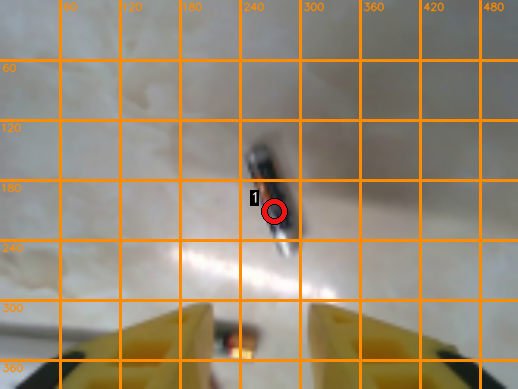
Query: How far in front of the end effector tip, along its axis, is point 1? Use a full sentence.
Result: For the fingertips to be even with point 1, the arm must advance 1.5 inches.
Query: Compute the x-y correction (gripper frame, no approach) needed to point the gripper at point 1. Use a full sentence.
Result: Relative to where the gripper currently aims, point 1 lies 0.2 inches to the right and 0.6 inches up.
